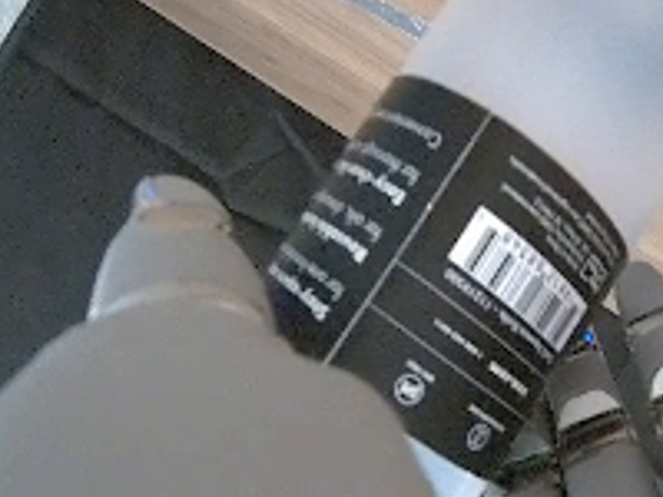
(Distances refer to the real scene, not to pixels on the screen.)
Point column 104, row 4 lies at a distance from point column 213, row 180 of about 12in.
The distance between the lens and point column 51, row 253 is 34in.
The distance between the lens and point column 379, row 71 is 16in.
Seen from the camera, point column 339, row 84 lies at a depth of 20in.
From the viewpoint of this photo, point column 160, row 91 is 34in away.
